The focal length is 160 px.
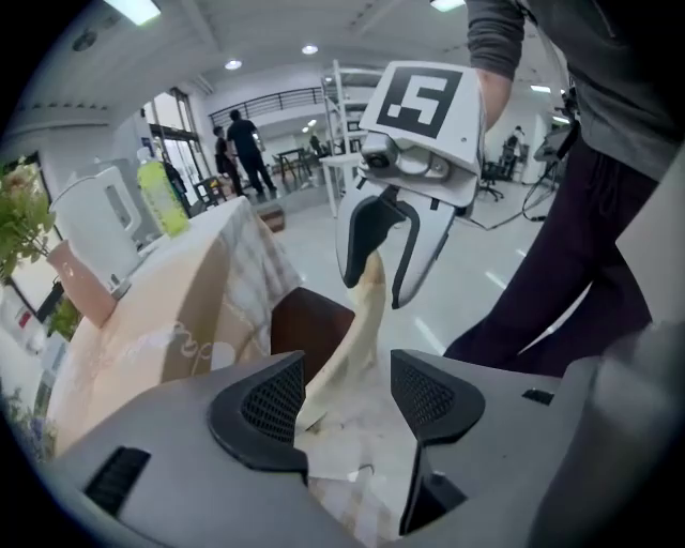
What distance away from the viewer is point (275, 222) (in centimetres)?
207.8

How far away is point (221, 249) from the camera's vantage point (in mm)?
208

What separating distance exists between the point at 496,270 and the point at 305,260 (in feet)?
5.464

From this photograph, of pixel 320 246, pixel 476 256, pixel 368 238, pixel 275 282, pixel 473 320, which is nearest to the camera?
pixel 368 238

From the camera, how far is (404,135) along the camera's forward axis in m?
0.088

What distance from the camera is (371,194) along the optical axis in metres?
0.142

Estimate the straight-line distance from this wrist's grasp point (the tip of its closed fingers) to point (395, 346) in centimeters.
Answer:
81.5

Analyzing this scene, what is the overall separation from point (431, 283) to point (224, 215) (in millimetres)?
1178

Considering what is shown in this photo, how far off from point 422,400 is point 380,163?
0.152 meters

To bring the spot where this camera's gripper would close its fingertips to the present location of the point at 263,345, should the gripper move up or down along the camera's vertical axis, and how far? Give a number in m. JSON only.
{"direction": "down", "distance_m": 0.125}

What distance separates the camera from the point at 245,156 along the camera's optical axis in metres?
2.366

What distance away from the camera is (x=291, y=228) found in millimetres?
2033

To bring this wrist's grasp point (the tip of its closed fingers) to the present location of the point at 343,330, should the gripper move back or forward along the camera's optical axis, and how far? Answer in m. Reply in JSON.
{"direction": "forward", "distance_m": 0.343}

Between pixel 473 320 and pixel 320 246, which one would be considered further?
pixel 320 246

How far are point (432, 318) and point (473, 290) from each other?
409 millimetres

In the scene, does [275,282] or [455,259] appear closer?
[275,282]

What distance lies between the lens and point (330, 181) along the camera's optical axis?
5.723 ft

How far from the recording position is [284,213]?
244.7 cm

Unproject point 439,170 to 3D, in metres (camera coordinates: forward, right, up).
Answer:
(0.095, 0.067, 0.074)

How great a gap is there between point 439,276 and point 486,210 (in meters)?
1.639

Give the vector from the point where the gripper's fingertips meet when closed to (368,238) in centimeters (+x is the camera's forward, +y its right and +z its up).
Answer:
(6.3, 1.7, 9.3)

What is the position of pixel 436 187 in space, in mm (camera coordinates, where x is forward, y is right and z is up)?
(105, 68, 65)

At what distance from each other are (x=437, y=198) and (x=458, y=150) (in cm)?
3.9

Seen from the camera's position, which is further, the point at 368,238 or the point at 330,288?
the point at 330,288

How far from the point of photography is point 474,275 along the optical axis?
104.6 centimetres

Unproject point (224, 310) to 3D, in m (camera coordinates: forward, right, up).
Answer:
(0.224, -0.197, -0.060)

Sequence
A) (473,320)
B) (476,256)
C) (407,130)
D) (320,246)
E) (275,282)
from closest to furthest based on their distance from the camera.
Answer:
(407,130) < (275,282) < (473,320) < (476,256) < (320,246)
